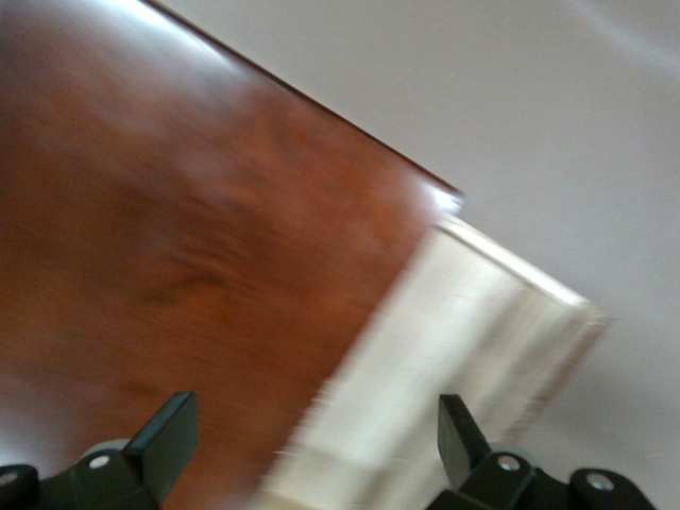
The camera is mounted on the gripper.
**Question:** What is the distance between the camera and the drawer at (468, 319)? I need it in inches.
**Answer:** 19.4 inches

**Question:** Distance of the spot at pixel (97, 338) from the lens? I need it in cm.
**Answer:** 24.5 centimeters

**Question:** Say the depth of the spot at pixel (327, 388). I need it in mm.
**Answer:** 270 millimeters

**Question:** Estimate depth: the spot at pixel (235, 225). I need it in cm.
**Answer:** 23.4 centimeters

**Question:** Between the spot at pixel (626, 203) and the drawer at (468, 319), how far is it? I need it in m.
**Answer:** 0.220 meters

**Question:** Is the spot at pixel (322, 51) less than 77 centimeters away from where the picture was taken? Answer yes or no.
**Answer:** yes

